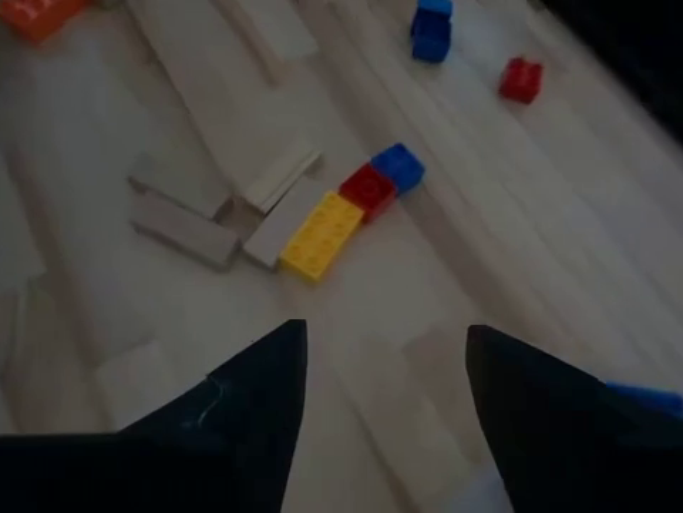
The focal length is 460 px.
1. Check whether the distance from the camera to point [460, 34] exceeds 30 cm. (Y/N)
Y
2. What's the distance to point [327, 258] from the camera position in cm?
31.9
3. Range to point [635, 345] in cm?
33.9
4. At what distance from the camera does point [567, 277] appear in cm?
35.6
